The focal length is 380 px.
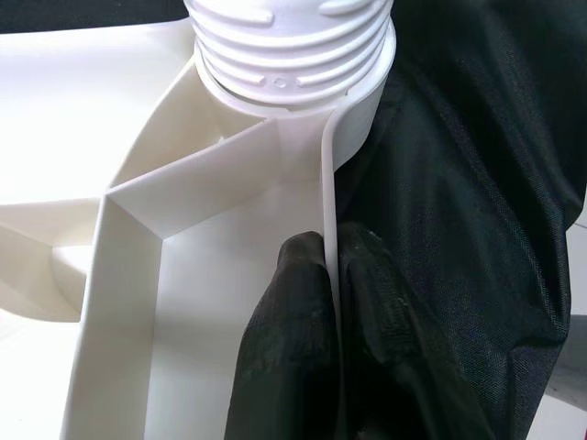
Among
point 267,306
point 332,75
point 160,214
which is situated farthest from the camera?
point 160,214

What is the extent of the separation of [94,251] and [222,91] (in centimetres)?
6.2

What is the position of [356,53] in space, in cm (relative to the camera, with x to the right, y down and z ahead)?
(1.6, -4.3, 9.6)

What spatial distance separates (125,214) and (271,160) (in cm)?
5.4

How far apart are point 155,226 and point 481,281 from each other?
11.7 cm

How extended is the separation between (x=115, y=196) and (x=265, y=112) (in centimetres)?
5.6

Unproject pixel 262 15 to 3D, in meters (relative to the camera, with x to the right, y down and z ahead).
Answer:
(-0.007, -0.046, 0.084)

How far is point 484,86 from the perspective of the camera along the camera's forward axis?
14.0cm

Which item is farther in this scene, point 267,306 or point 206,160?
point 206,160

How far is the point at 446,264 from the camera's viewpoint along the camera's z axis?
0.420 ft

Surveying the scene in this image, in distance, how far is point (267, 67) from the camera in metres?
0.10

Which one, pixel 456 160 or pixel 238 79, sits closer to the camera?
pixel 238 79

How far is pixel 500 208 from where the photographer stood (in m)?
0.13

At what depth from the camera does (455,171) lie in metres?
0.14

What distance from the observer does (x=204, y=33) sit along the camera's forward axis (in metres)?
0.10

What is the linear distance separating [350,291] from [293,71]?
0.192ft

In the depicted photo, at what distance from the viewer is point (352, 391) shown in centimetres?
6.4

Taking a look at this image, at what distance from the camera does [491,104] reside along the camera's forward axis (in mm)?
138

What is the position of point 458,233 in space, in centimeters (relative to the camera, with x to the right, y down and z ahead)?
(5.7, 0.5, 13.1)

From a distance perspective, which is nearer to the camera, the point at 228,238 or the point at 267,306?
the point at 267,306

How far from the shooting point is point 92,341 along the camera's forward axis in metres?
0.10

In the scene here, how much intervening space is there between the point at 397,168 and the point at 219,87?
0.07m

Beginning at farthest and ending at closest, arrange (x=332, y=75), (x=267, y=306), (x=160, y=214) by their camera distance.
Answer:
(x=160, y=214) → (x=332, y=75) → (x=267, y=306)
